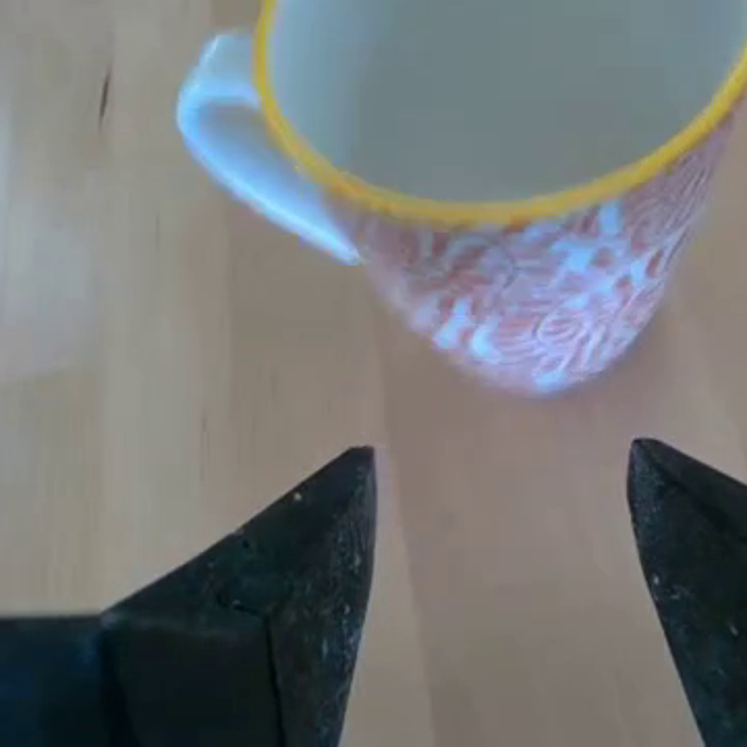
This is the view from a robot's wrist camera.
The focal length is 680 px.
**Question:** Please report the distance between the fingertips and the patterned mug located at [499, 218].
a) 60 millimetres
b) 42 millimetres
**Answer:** b) 42 millimetres

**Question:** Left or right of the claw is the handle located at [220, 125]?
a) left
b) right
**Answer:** a) left

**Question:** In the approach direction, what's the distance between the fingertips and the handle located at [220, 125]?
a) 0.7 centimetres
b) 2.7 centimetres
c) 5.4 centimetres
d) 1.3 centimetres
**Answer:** c) 5.4 centimetres

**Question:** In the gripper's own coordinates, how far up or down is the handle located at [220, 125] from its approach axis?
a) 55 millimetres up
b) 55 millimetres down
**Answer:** a) 55 millimetres up

